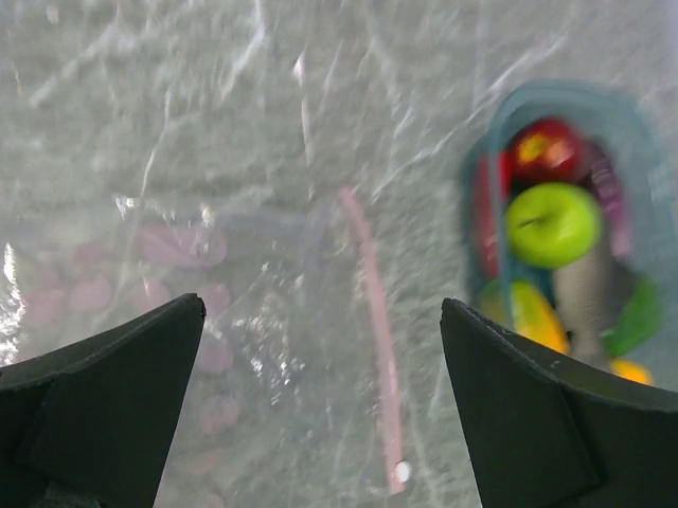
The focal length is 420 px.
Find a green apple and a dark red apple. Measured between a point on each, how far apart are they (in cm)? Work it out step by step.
Green apple: at (554, 219), depth ≈ 35.8 cm
Dark red apple: at (549, 152), depth ≈ 38.2 cm
Gap in the image plane ≈ 6.5 cm
Depth gap = 38.2 - 35.8 = 2.4 cm
Straight-line distance = √(gap in the image plane² + depth gap²) = √(6.5² + 2.4²) = 6.9 cm
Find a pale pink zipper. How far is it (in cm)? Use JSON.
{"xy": [392, 434], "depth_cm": 35.8}
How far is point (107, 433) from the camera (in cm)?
8.9
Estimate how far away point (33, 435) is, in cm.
6.8
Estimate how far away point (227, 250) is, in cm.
31.5
